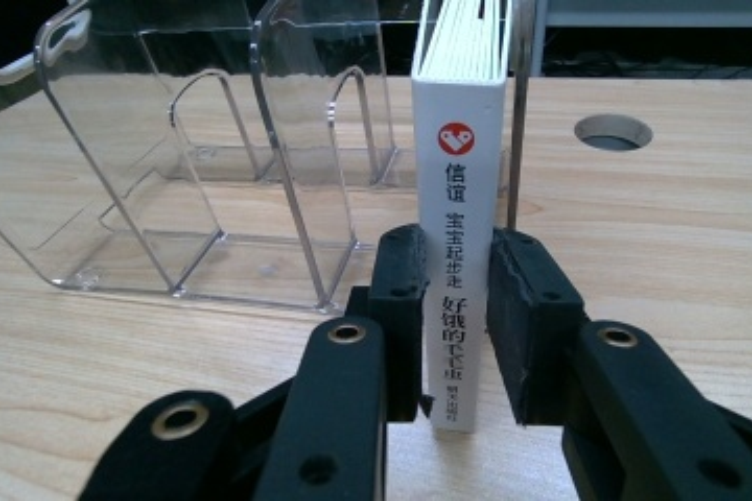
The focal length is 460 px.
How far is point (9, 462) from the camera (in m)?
0.175
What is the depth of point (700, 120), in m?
0.309
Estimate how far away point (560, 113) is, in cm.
33.2
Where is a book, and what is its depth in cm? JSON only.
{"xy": [456, 207], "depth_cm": 9.0}
